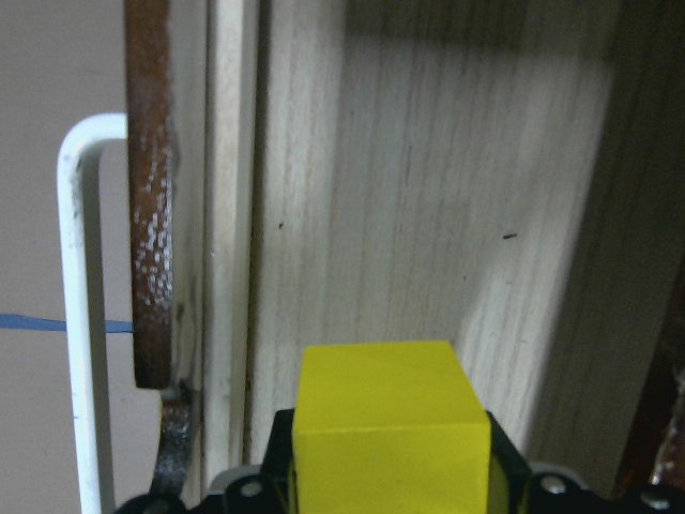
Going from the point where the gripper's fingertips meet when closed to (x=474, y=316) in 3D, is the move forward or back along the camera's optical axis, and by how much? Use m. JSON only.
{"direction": "forward", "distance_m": 0.041}

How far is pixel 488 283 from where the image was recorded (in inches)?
7.79

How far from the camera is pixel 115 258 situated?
0.31 meters

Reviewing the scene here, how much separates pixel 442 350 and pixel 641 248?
10.2cm

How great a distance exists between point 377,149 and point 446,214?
36 millimetres

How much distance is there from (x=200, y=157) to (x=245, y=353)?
3.53 inches

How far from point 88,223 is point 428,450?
11.8 centimetres

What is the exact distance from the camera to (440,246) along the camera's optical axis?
0.19 meters

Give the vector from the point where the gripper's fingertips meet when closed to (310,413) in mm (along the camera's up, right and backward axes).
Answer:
(17, -21, 30)

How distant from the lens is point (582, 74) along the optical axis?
17.7 cm

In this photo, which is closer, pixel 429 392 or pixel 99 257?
pixel 429 392

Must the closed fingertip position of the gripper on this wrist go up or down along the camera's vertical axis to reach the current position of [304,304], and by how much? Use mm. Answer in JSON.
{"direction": "up", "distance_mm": 40}

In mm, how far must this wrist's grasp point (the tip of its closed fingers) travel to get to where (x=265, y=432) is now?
69

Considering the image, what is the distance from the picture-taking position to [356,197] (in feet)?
0.60

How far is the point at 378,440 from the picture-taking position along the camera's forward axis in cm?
12.4

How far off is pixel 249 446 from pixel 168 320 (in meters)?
0.11

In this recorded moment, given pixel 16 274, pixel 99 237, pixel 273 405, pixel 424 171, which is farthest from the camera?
pixel 16 274

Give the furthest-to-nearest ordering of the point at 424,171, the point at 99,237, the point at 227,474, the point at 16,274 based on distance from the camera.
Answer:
the point at 16,274, the point at 424,171, the point at 99,237, the point at 227,474

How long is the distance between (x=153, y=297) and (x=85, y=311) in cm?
5.4

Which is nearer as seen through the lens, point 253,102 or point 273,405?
point 253,102

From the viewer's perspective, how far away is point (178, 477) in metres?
0.14

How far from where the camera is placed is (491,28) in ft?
0.56

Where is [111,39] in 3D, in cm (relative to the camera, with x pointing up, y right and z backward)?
(12.1, -12.8, -27.2)

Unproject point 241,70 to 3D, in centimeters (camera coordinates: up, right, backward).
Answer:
(5.1, -2.8, -13.3)

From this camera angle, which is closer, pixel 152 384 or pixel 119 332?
pixel 152 384

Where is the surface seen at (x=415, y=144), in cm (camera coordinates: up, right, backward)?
(4.2, 2.5, -18.0)

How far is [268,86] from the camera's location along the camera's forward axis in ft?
0.56
